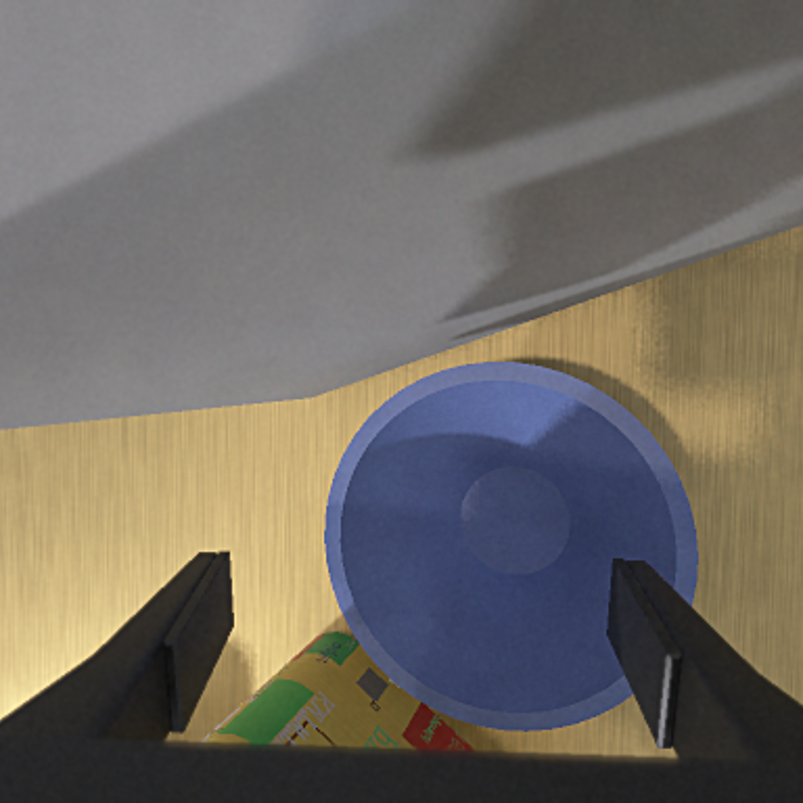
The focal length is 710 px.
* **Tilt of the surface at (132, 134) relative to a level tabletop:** 0°
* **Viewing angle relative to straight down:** 17°
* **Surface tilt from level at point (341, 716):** 90°
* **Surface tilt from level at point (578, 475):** 49°
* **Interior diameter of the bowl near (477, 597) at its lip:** 7.3 cm
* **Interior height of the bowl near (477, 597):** 2.8 cm
